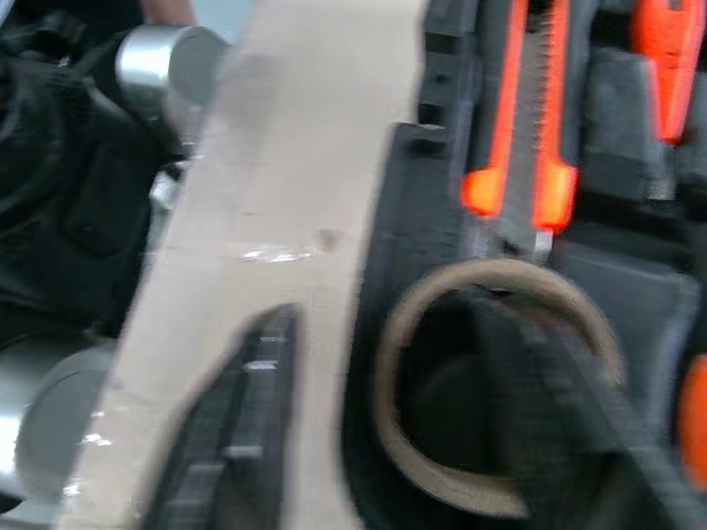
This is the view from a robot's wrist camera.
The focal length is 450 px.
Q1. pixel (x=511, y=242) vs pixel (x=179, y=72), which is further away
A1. pixel (x=179, y=72)

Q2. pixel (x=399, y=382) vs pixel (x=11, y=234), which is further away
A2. pixel (x=11, y=234)

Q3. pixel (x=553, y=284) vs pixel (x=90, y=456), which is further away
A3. pixel (x=90, y=456)

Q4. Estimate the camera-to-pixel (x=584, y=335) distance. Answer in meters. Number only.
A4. 0.09

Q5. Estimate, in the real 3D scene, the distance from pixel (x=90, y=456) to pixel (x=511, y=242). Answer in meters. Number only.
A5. 0.13

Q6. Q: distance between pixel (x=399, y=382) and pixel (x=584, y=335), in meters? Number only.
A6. 0.04

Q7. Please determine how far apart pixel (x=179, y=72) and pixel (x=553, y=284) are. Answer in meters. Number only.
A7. 0.29

